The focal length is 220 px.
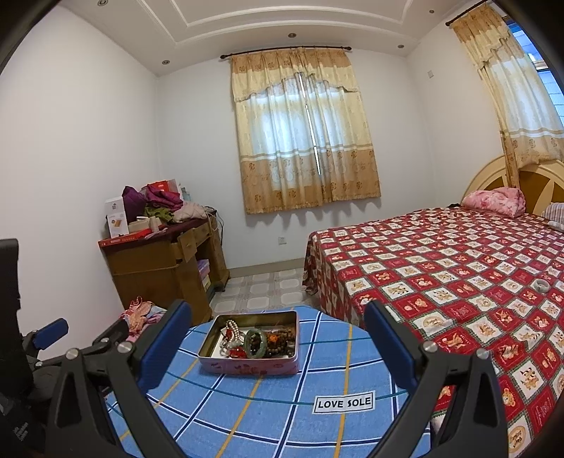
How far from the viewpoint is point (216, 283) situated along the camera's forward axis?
6.824 feet

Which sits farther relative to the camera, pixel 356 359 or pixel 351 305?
pixel 351 305

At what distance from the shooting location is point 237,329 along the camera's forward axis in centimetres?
47.6

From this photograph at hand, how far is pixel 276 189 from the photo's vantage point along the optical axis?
218.0 centimetres

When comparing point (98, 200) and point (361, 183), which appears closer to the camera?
point (98, 200)

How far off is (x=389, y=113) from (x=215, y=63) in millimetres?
2160

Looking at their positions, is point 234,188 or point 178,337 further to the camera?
point 234,188

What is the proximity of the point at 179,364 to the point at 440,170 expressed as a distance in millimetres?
3024

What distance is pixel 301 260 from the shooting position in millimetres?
2408

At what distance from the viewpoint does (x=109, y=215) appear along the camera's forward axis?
110.2 cm

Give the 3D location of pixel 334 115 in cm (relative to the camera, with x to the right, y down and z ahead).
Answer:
(63.7, -134.5, 199.2)

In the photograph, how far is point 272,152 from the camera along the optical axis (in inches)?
82.62

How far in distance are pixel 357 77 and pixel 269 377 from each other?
2.86 m

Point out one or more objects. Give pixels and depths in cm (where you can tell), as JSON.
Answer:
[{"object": "pale bangle", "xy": [542, 284]}, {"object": "blue checked cloth", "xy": [282, 423], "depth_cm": 24.1}, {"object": "pearl necklace", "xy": [229, 326]}, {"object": "red checked cover", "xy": [458, 282], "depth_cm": 47.2}, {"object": "green bangle", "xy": [256, 344]}, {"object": "open pink tin", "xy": [247, 368], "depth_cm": 35.1}]

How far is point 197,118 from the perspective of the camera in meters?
2.02

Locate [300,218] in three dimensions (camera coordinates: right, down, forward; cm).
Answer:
(27.2, -23.6, 231.8)

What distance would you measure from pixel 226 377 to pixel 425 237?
108.2 centimetres

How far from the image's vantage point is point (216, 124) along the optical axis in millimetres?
2050
